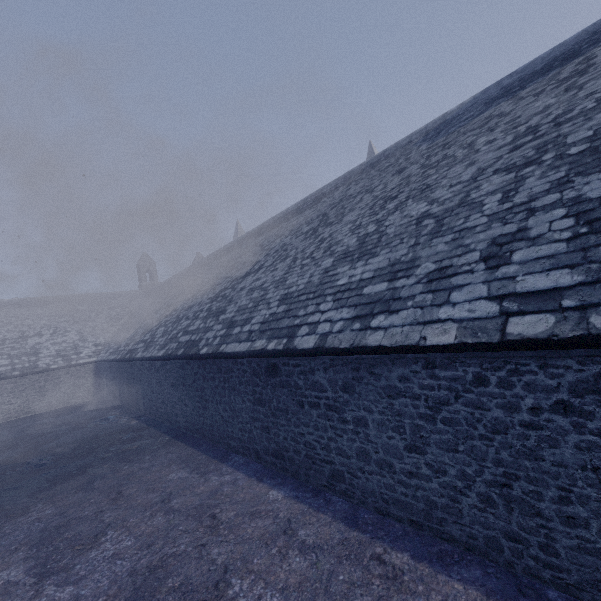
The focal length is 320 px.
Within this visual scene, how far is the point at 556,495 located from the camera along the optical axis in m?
3.45

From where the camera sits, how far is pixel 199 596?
171 inches

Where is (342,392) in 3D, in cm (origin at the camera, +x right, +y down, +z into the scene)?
(76, 165, 573)

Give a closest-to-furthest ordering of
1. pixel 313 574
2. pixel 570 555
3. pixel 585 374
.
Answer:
pixel 585 374, pixel 570 555, pixel 313 574

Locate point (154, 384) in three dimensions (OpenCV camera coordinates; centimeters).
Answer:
(-649, 374, 1436)

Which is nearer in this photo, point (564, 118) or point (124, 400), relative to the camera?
point (564, 118)

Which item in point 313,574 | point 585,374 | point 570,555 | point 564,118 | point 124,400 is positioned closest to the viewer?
point 585,374

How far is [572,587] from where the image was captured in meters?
3.41

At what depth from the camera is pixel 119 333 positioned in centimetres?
2622

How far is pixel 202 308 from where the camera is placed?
45.4ft

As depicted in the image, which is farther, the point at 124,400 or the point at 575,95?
the point at 124,400

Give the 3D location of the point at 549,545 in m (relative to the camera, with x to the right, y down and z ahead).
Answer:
(2.80, 2.75, 3.54)

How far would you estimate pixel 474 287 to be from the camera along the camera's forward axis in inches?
171

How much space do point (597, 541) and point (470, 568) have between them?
151 centimetres

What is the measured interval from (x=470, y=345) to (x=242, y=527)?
5002 millimetres

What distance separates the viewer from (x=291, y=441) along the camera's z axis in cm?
703

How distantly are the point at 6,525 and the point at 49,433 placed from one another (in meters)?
10.2

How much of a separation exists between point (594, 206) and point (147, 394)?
661 inches

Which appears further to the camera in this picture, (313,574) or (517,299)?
(313,574)

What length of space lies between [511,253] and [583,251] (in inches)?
31.2

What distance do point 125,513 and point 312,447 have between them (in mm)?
4284

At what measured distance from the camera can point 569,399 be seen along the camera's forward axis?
328cm

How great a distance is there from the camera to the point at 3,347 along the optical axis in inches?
920
